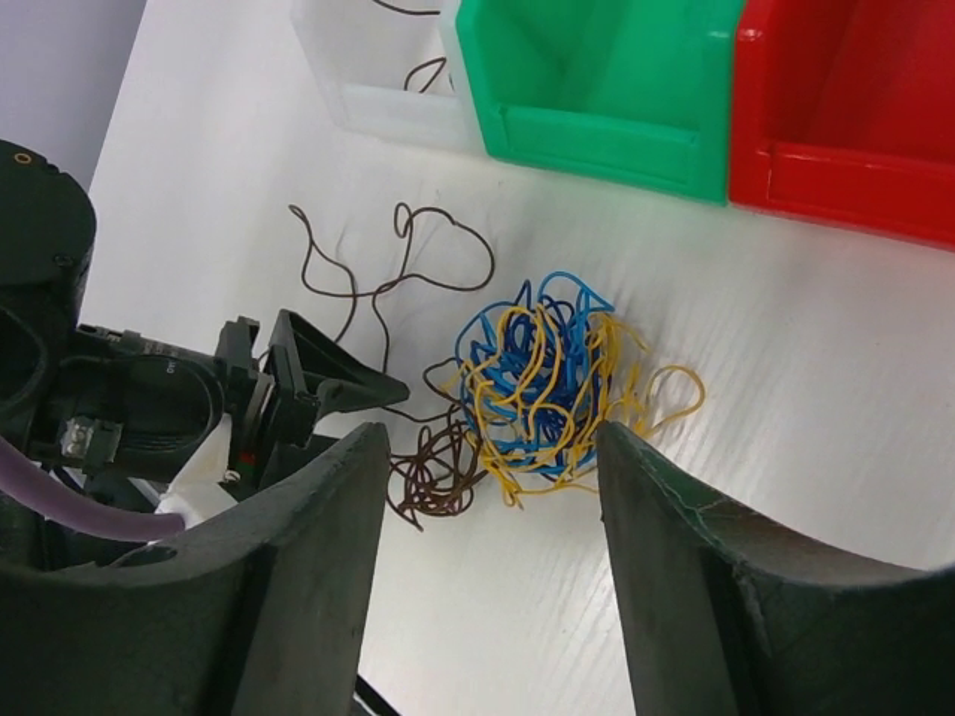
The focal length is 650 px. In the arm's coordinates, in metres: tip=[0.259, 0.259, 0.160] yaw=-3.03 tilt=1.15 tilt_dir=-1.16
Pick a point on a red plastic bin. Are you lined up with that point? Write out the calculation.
Red plastic bin: at (931, 112)
Where the gripper would land if lowered vertically: (689, 451)
Error right in the picture ≈ 0.099 m
Error up in the picture ≈ 0.123 m
Picture right, in the arm's axes = (cos(yaw), sin(yaw)) = (cos(-3.03), sin(-3.03)) = (-0.994, -0.111)
Picture up, in the arm's axes = (-sin(yaw), cos(yaw)) = (0.111, -0.994)
Move = error right * picture right + error up * picture up = 0.099 * (-0.994, -0.111) + 0.123 * (0.111, -0.994) = (-0.085, -0.133) m
Target = tip + move = (0.259, 0.259) + (-0.085, -0.133) = (0.174, 0.126) m
Distance to move = sqrt((-0.085)^2 + (-0.133)^2) = 0.158 m
Lined up (within 0.02 m)? 0.158 >= 0.02, so no
